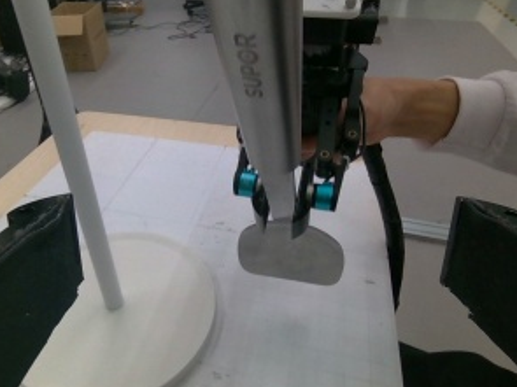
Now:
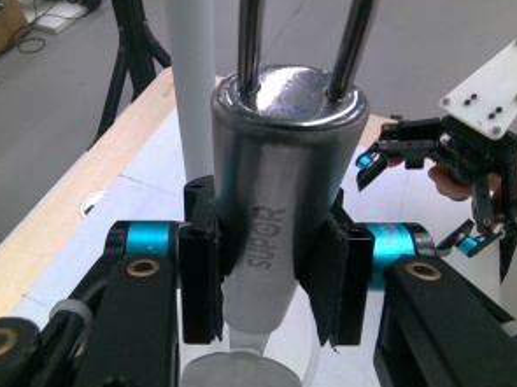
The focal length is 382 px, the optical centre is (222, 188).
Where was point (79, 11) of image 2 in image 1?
[6, 102]
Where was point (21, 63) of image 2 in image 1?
out of view
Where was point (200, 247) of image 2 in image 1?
moved
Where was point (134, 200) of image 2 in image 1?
hidden
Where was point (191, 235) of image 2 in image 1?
on the gripper
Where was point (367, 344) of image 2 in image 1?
[270, 301]
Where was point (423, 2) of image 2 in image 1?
hidden
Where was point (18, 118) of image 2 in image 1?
out of view
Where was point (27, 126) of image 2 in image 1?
out of view
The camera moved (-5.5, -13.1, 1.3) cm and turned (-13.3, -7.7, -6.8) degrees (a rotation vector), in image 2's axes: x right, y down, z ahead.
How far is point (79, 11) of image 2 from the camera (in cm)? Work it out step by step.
In image 1: (6, 102)
Lens distortion: small
Without the rotation = (6, 102) rotated by (13.3, 7.7, 6.8) degrees = (71, -12)
Disparity in y = -12 - 11 = -23 px
Pixels from centre = -12 - 188 = -200 px
Depth = (focal length × move down - pixels from centre × move ahead) / disparity = (382 × (-13.1) - (-200) × 1.3) / (-23) = (-5004.2 - (-260)) / (-23) = -4744.2 / (-23) = 206.3 cm
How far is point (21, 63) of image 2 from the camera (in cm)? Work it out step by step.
In image 1: out of view, so can't triangulate
Depth ≈ 181.8 cm
